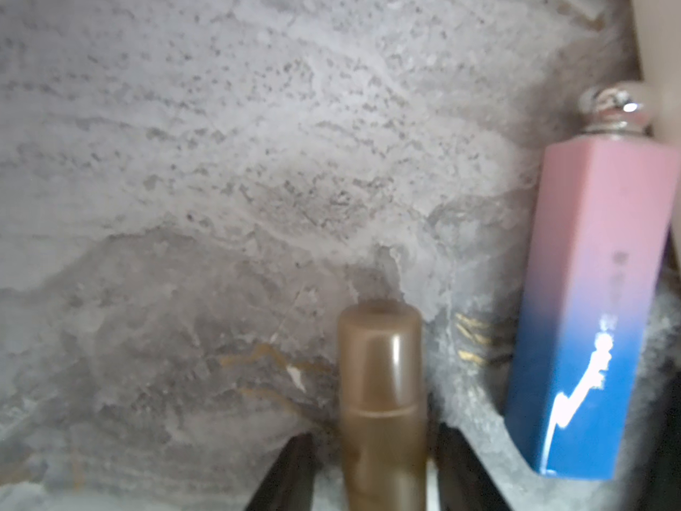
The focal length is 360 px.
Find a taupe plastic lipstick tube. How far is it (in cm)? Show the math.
Position in the image: (378, 358)
Endpoints: (339, 429), (428, 427)
Size in pixels = √((428 − 339)² + (429 − 427)²) = 89 px
Physical size ≈ 2.0 cm
Depth = focal length × physical size / size in pixels = 360 × 2.0 / 89 = 8.1 cm
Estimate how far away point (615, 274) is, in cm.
7.1
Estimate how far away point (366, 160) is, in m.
0.08
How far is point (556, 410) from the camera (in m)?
0.08
